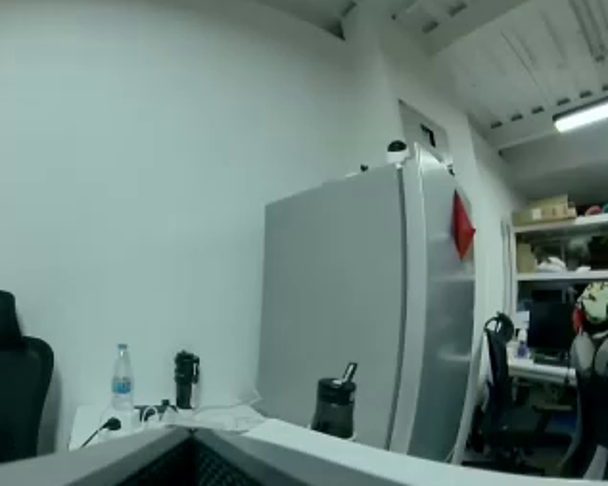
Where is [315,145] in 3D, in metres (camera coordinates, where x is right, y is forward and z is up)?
(0.065, 1.391, 0.454)

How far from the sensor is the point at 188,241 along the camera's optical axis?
955 millimetres

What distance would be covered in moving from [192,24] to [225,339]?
1380 millimetres

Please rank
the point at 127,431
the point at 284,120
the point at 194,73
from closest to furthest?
1. the point at 127,431
2. the point at 194,73
3. the point at 284,120

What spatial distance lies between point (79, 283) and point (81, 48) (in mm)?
927

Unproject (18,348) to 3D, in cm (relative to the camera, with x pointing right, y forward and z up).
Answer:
(-78.0, 50.7, -28.4)

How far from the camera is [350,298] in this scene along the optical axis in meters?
0.77

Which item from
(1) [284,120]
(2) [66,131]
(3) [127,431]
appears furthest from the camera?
(1) [284,120]

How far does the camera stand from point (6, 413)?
0.42m

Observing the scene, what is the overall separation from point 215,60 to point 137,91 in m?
0.40

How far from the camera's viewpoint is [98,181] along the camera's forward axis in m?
0.79

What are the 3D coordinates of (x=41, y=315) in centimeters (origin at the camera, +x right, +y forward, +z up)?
(-78.1, 61.4, -20.7)

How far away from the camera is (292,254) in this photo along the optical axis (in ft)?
3.06

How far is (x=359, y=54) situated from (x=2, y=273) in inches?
79.10

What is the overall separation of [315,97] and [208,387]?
1416 mm

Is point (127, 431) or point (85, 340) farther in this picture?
point (85, 340)

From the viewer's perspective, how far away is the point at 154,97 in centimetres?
96.1

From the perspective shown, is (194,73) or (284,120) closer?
(194,73)

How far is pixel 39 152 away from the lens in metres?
0.68

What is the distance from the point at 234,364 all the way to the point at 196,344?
6.73 inches

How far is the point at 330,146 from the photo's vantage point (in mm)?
1450

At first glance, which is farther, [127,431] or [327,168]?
[327,168]

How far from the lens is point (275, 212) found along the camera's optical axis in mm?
1018
